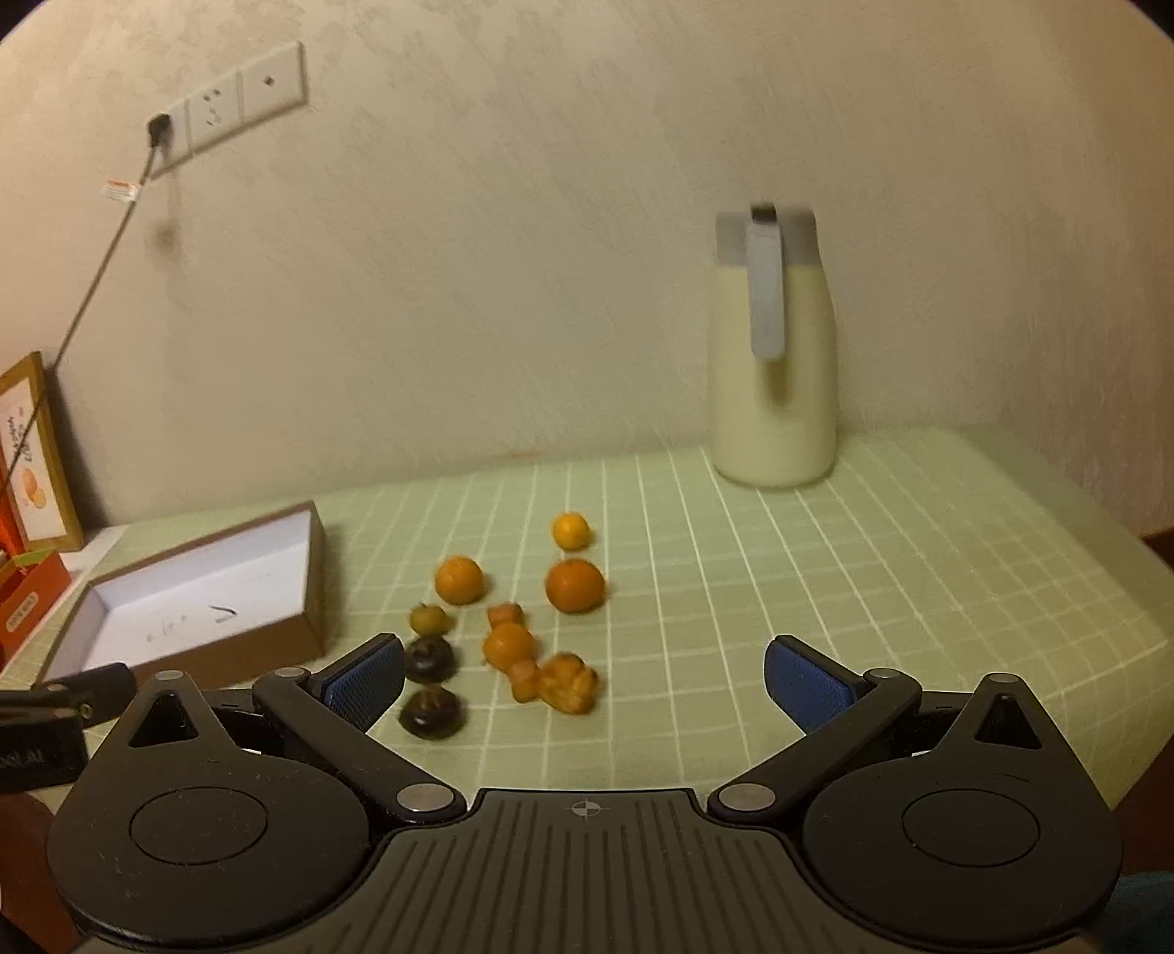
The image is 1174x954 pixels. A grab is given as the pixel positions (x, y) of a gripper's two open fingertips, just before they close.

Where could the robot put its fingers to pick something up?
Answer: [[519, 600], [634, 598]]

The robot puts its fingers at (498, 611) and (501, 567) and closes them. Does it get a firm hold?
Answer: No

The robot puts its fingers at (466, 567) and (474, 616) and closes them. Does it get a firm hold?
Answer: Yes

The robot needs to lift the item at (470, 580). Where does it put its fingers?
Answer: [[423, 595], [500, 580]]

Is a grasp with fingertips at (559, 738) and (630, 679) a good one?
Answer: No

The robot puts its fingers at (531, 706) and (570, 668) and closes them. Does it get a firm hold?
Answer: Yes

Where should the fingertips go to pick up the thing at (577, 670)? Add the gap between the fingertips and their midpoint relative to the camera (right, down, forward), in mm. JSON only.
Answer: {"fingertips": [[507, 715], [590, 662]], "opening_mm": 65, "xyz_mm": [-22, 113, 328]}

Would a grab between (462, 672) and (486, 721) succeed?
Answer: No

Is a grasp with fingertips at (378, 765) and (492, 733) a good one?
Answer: No

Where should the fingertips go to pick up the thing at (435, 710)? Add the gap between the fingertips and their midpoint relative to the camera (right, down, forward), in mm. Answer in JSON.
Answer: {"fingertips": [[376, 724], [484, 699]], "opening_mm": 74, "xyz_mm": [-99, 131, 322]}

